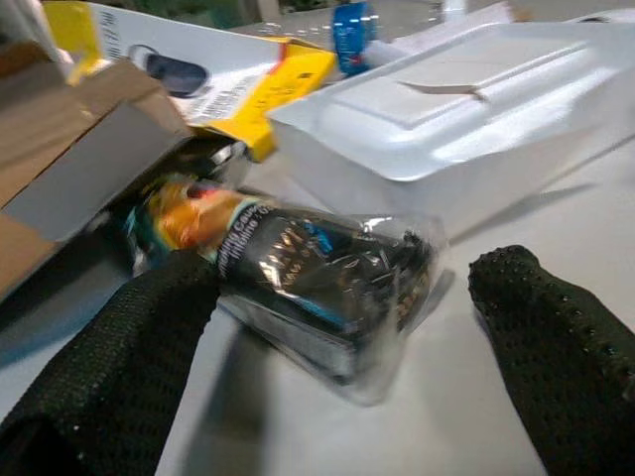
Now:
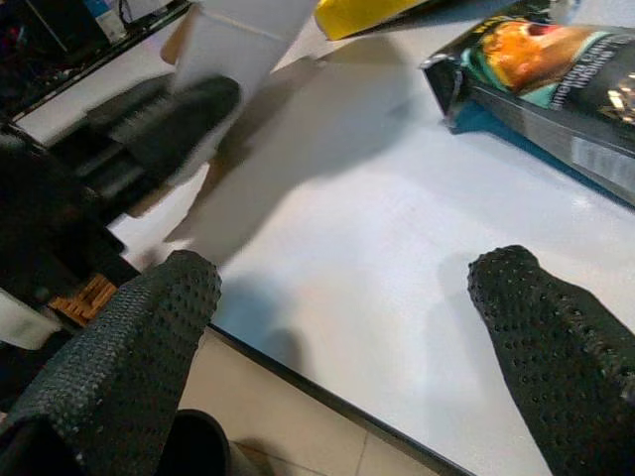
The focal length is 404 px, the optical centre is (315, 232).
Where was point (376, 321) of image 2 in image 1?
out of view
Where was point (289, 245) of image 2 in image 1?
out of view
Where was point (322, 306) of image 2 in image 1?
out of view
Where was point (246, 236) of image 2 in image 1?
out of view
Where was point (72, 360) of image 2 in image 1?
on the gripper
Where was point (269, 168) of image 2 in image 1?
out of view
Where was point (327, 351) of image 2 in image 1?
out of view
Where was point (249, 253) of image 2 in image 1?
out of view
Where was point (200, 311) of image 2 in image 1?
on the gripper
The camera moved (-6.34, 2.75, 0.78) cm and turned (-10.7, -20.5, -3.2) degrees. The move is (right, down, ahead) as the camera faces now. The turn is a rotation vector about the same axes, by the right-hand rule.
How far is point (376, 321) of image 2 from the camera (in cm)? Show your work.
In image 1: out of view, so can't triangulate
Depth ≈ 11.9 cm
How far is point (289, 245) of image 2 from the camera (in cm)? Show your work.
In image 1: out of view, so can't triangulate
Depth ≈ 16.0 cm
